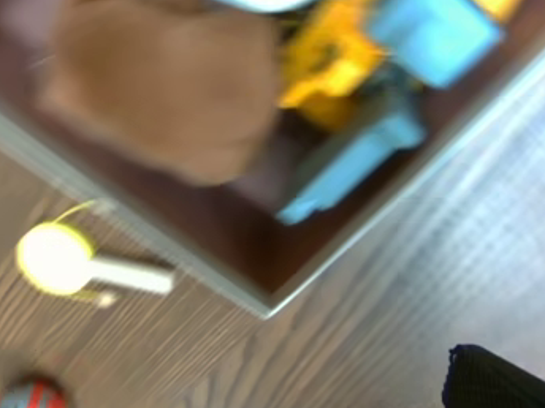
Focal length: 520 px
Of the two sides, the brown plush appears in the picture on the left.
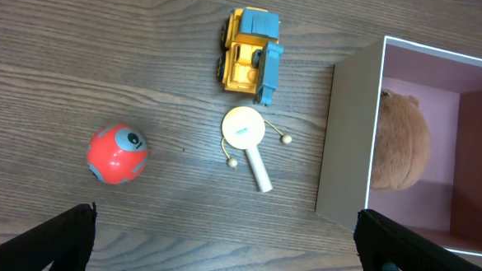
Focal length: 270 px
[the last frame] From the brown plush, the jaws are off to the left as seen in the photo.
